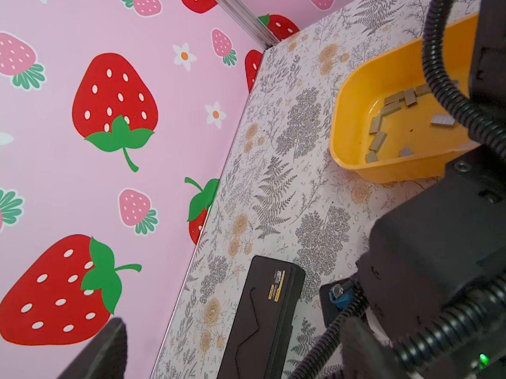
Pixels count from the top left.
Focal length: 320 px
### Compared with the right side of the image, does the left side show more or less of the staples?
Less.

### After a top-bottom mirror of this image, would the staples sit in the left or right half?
Right.

